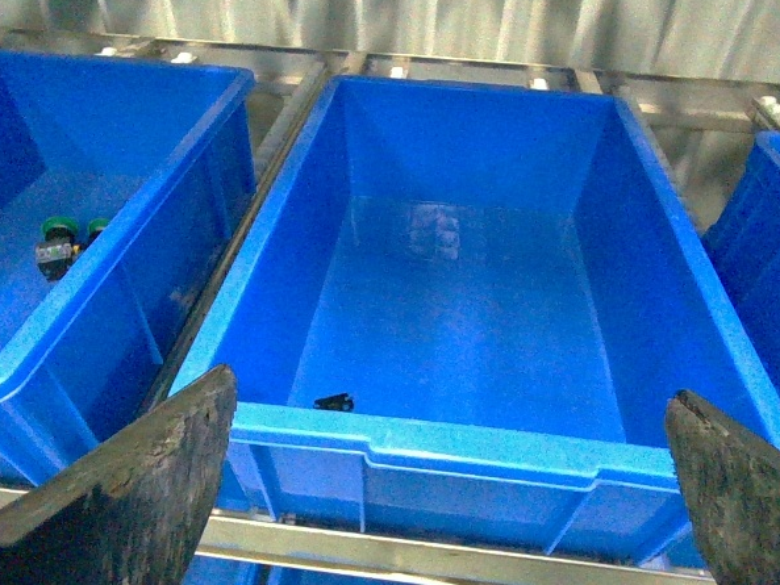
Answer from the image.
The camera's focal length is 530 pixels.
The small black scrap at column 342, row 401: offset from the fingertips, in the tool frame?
6.4 centimeters to the left, then 27.6 centimeters down, then 29.0 centimeters forward
